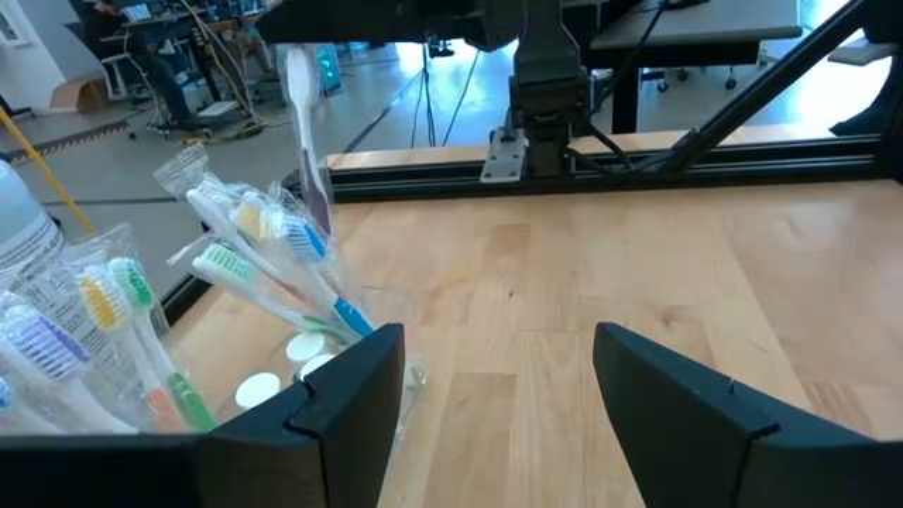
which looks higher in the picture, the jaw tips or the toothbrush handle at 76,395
In the picture, the jaw tips appear higher than the toothbrush handle at 76,395.
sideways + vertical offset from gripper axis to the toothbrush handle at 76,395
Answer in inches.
Move the gripper 6.2 in to the left and 2.1 in down.
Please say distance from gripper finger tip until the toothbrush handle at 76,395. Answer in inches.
Estimated at 6.8 in.
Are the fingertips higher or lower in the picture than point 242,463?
The fingertips are higher in the picture.
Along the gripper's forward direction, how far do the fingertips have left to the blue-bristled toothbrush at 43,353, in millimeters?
It's 43 mm.
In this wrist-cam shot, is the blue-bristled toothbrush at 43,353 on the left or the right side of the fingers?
Left for the blue-bristled toothbrush at 43,353.
